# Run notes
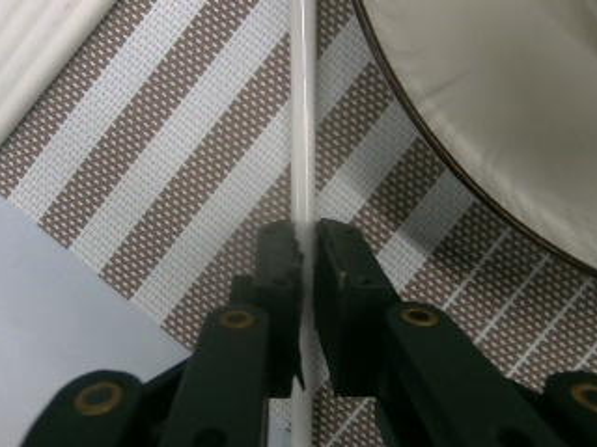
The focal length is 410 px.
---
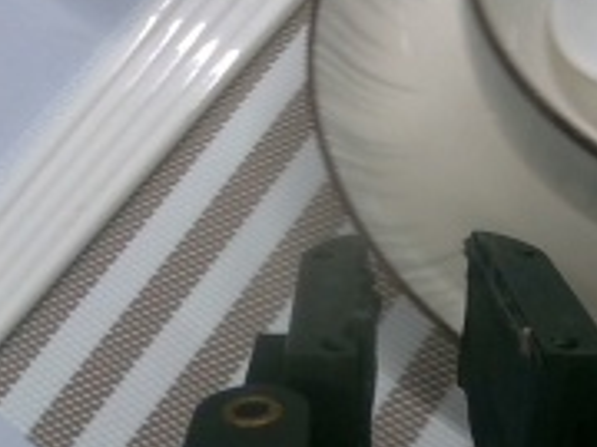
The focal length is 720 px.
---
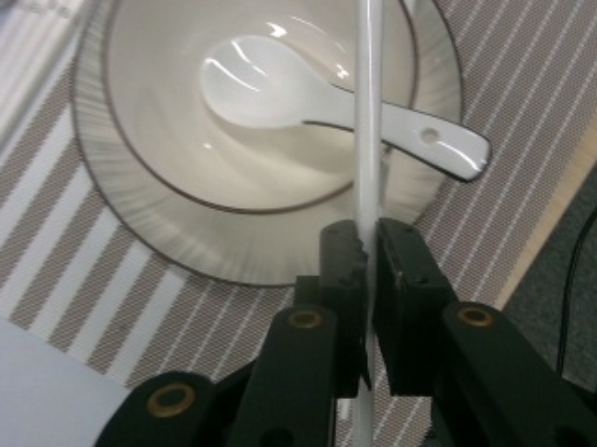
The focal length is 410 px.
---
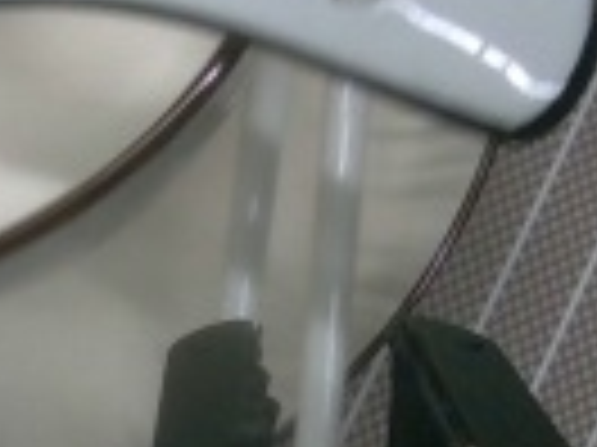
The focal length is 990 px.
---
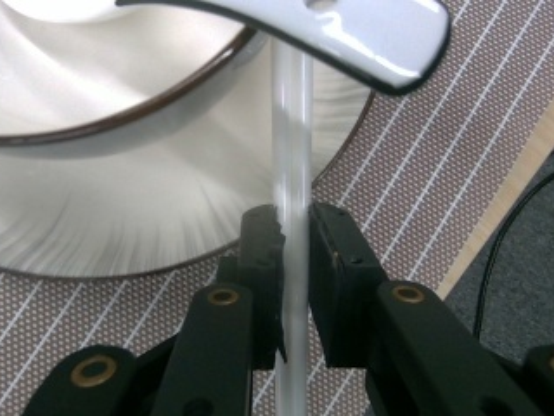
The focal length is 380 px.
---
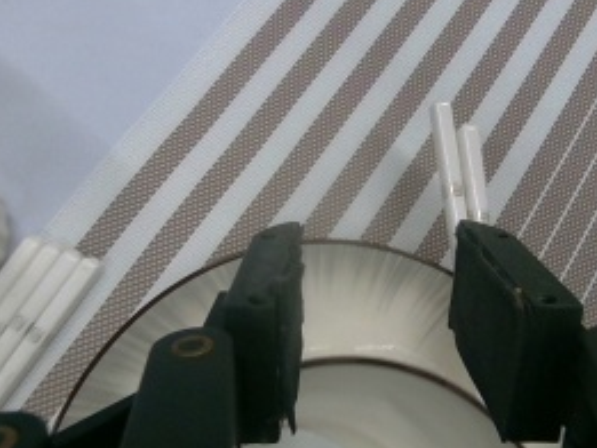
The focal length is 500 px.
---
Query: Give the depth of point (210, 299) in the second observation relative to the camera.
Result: 18.6 centimeters.
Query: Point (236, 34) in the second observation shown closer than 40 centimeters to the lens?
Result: Yep.
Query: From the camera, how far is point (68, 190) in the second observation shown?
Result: 20.1 centimeters.
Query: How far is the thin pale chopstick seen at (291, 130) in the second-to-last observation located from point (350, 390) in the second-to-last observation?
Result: 10.8 centimeters.
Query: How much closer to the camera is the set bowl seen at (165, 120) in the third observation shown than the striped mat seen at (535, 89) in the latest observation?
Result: 5.1 centimeters.
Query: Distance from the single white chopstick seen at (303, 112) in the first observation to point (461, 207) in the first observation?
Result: 5.0 centimeters.
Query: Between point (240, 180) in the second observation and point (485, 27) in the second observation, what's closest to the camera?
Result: Point (485, 27) in the second observation.
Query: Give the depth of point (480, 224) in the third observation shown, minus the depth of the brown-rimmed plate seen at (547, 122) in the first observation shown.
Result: 10.9 centimeters.
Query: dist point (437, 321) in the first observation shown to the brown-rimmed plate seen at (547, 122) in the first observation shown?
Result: 7.3 centimeters.
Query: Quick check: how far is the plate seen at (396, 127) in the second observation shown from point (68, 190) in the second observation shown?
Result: 9.0 centimeters.
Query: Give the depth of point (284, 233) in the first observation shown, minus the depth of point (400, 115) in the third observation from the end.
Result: -7.4 centimeters.
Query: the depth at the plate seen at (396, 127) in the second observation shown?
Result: 18.7 centimeters.
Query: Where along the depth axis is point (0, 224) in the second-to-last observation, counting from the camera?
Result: 11.2 centimeters.
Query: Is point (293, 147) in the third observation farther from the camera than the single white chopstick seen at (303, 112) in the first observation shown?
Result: Yep.
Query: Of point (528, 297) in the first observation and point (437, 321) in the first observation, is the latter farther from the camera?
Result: Nope.
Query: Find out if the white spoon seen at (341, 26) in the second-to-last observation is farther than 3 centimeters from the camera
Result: Yep.
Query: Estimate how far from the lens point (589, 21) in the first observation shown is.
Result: 11.2 centimeters.
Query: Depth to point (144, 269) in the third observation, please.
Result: 21.8 centimeters.
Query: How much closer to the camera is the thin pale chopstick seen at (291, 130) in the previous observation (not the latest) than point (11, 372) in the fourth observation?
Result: 6.8 centimeters.
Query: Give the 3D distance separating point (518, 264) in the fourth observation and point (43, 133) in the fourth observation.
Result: 8.4 centimeters.
